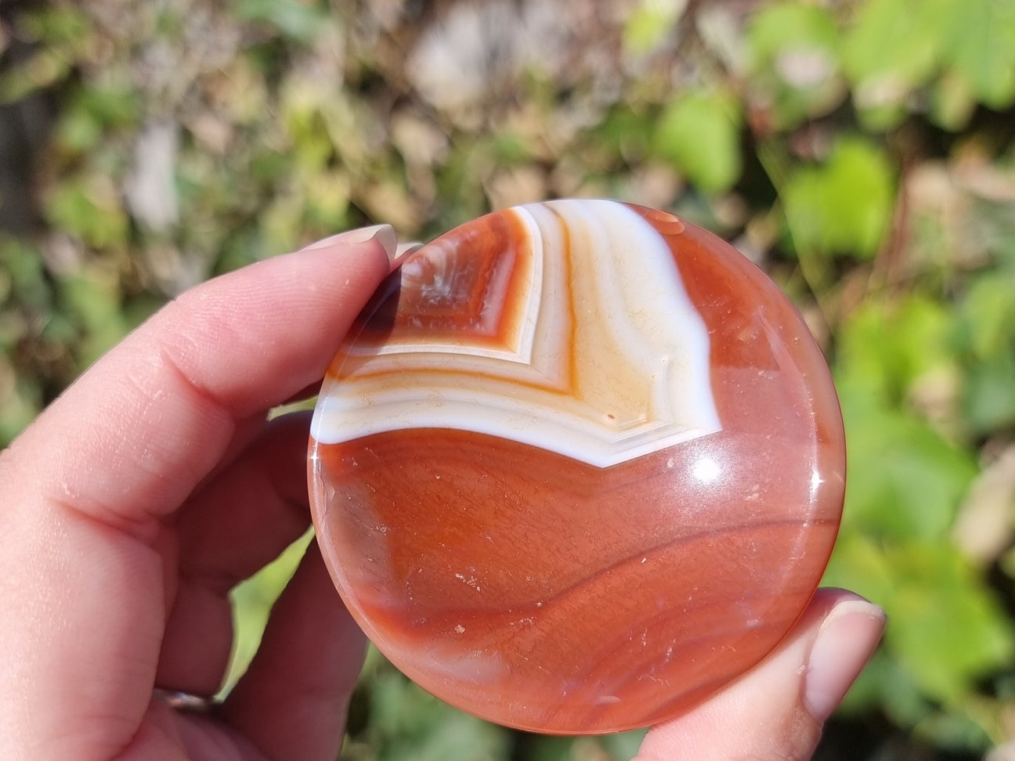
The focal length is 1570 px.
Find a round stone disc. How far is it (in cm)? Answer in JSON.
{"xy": [578, 465], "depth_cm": 17.9}
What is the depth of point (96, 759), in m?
0.177
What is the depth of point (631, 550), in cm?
17.7
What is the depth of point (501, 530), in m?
0.179
